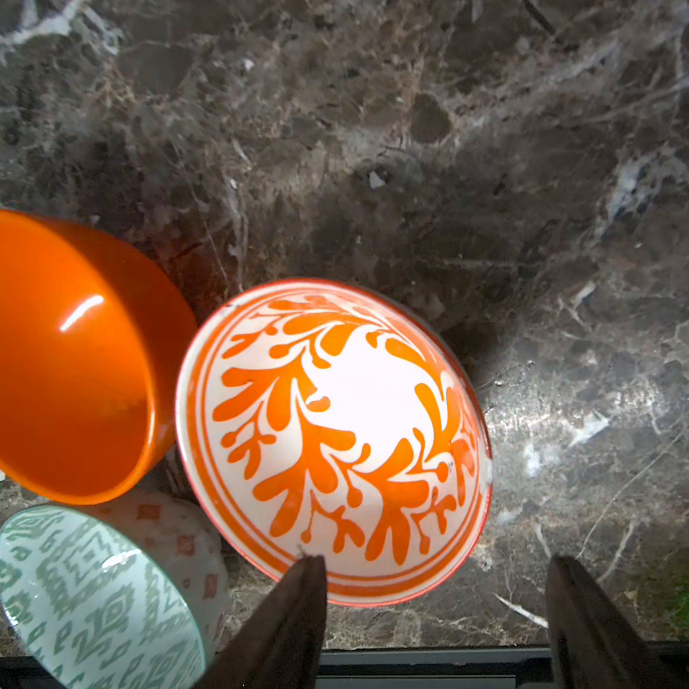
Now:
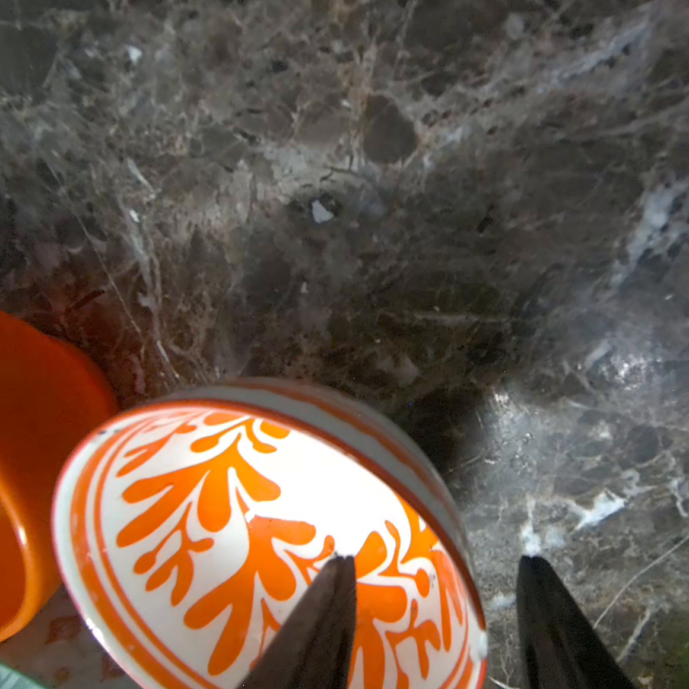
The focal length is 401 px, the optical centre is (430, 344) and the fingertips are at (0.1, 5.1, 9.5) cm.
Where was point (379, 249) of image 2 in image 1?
[418, 208]
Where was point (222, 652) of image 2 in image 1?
[280, 523]
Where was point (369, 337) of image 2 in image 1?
[406, 280]
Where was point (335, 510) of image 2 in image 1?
[372, 421]
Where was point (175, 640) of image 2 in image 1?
[246, 505]
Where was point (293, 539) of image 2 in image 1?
[337, 446]
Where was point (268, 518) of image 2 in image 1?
[318, 427]
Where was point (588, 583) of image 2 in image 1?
[580, 498]
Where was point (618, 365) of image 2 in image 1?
[601, 302]
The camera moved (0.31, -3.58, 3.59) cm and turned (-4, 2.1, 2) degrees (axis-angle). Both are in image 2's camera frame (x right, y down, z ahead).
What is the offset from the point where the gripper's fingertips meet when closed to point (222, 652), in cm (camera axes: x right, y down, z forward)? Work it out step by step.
In image 1: (280, 523)
Lens distortion: small
Without the rotation = (280, 523) rotated by (4, -2.1, -2) degrees = (273, 498)
Parallax in y = 498 - 652 = -154 px
Pixels from centre = 498 - 344 = 154 px
Depth = (focal length · move down - pixels from centre · move ahead) / parallax = (401 · (-3.58) - 154 · 3.59) / (-154) = (-1435.58 - 552.86) / (-154) = -1988.44 / (-154) = 12.9 cm
Right of the camera ≈ -6.7 cm
Down from the camera ≈ 9.3 cm
From the fingertips = (right, down, depth) - fingertips = (-6.7, 9.3, 12.9) - (0.1, 5.1, 9.5) = (-6.8, 4.2, 3.4) cm
Would closing now pinch that exact spot? no
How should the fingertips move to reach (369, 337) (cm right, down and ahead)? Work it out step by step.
In image 1: (406, 280)
Lens distortion: small
Without the rotation = (406, 280) rotated by (4, -2.1, -2) degrees = (388, 252)
Parallax in y = 252 - 337 = -85 px
Pixels from centre = 252 - 344 = -92 px
Depth = (focal length · move down - pixels from centre · move ahead) / parallax = (401 · (-3.58) - (-92) · 3.59) / (-85) = (-1435.58 - (-330.28)) / (-85) = -1105.3 / (-85) = 13.0 cm
Right of the camera = (x - centre x) · depth / focal length = (369 - 430) · 13.0 / 401 = -2.0 cm
Down from the camera = (y - centre y) · depth / focal length = (337 - 344) · 13.0 / 401 = -0.2 cm
From the fingertips = (right, down, depth) - fingertips = (-2.0, -0.2, 13.0) - (0.1, 5.1, 9.5) = (-2.1, -5.3, 3.5) cm
Would closing now pinch that exact spot? no
